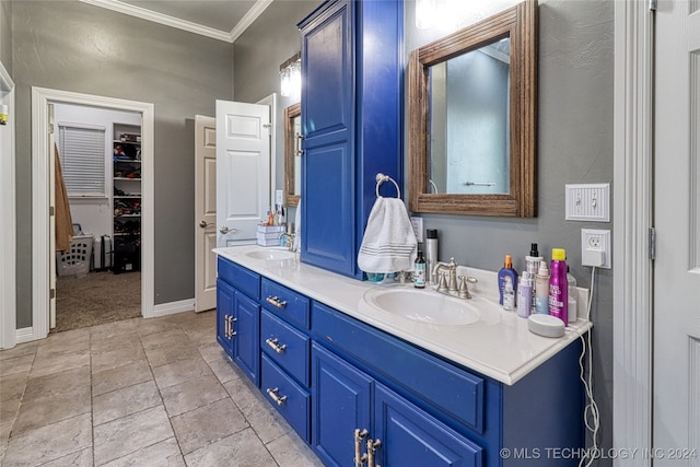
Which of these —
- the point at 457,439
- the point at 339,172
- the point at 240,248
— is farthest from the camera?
the point at 240,248

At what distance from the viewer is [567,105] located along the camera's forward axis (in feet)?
3.76

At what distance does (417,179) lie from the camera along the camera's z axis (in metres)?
1.64

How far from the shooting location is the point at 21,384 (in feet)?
7.25

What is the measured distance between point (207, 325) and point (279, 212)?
135cm

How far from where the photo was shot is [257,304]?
6.39ft

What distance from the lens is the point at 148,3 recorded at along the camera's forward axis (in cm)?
320

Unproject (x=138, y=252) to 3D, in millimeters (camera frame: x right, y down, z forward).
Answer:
(-3517, 309, 5727)

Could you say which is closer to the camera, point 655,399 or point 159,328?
point 655,399

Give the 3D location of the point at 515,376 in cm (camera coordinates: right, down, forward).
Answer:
(37, 32, 77)

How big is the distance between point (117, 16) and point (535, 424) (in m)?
4.33

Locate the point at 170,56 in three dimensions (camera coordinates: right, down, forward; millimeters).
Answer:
(-1817, -1790, 3480)

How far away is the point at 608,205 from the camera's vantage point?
3.49 feet

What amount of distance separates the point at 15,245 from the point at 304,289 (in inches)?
112

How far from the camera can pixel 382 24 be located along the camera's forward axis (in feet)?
5.32

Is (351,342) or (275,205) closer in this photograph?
(351,342)

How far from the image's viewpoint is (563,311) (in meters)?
1.07

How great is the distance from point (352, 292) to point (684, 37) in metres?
1.29

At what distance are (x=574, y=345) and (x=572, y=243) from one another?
328 millimetres

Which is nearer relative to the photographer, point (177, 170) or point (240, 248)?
point (240, 248)

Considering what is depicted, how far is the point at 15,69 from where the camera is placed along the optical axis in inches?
110

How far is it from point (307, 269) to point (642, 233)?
4.67 feet

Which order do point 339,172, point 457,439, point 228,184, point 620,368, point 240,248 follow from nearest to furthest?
point 457,439 < point 620,368 < point 339,172 < point 240,248 < point 228,184
